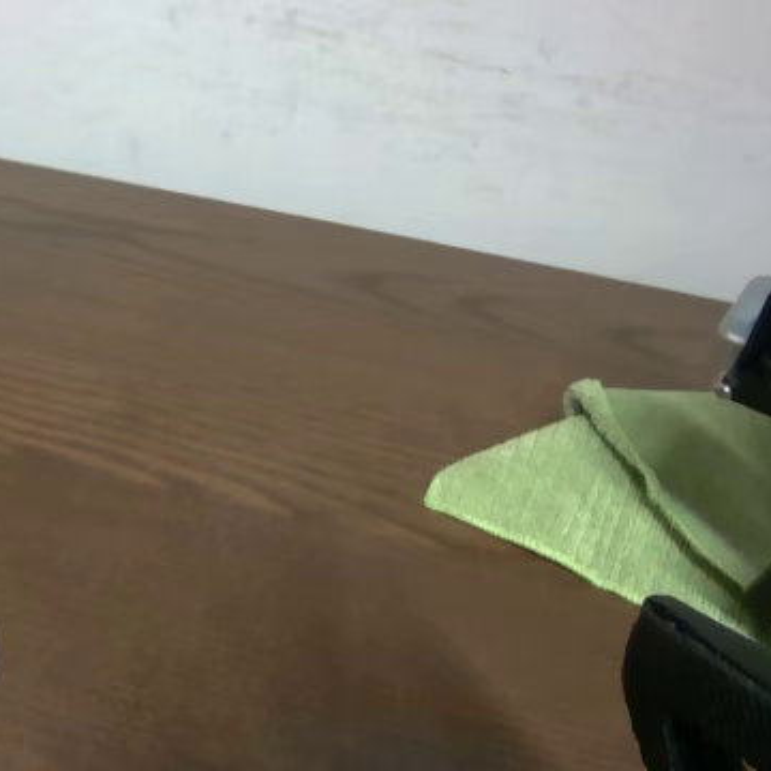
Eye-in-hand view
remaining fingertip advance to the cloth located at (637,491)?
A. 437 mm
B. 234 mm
B
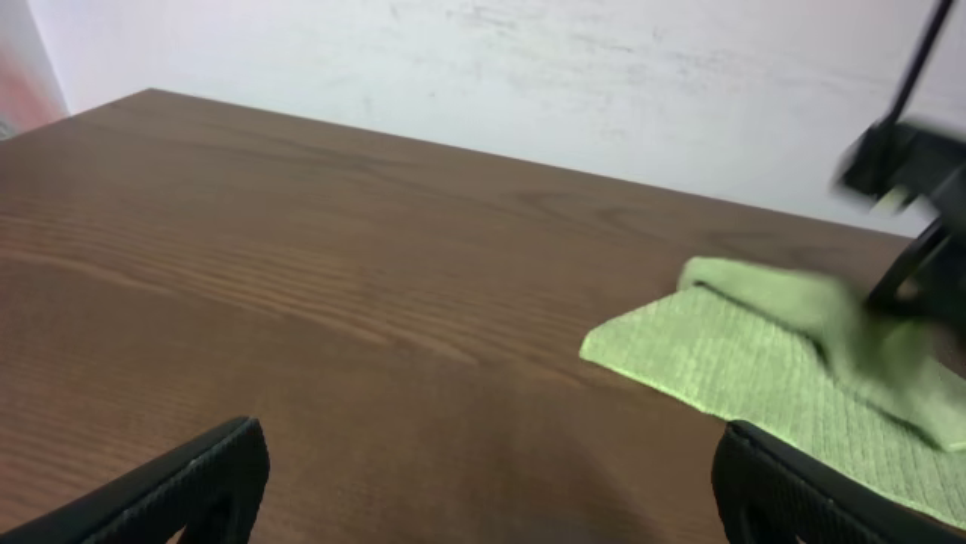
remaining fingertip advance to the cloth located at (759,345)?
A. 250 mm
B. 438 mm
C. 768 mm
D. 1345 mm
A
